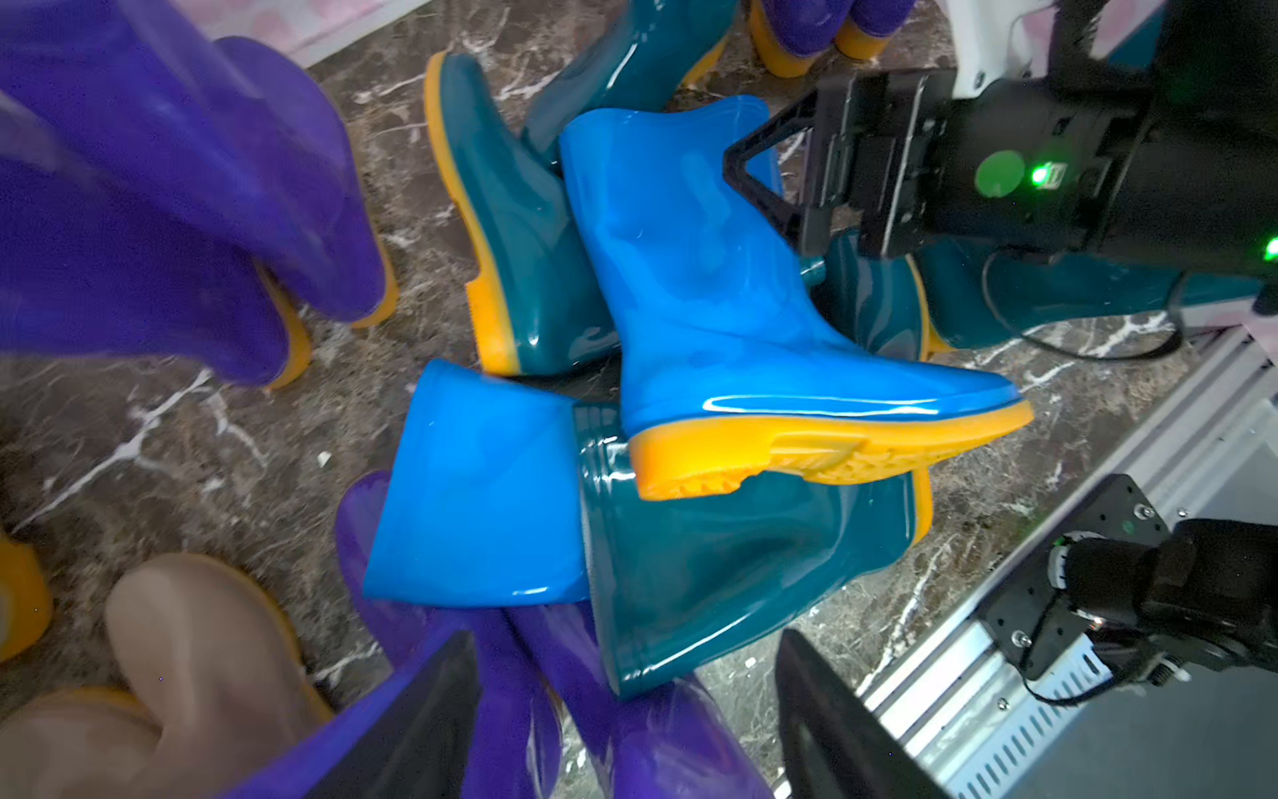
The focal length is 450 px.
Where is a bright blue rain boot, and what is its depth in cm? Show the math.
Position in the image: (476, 542)
Opposite edges: (392, 475), (579, 525)
Size in the image = sqrt((579 - 392)^2 + (525 - 475)^2) = 194 px
True size ≈ 12.5 cm
Distance = focal length * true size / size in the image = 450 * 12.5 / 194 = 29.0 cm
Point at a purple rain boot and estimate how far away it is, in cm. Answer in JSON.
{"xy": [210, 123], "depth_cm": 17.6}
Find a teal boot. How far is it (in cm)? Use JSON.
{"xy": [659, 48], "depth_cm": 34.7}
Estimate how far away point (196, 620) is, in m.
0.297
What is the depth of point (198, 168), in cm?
17.4
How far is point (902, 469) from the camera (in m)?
0.277
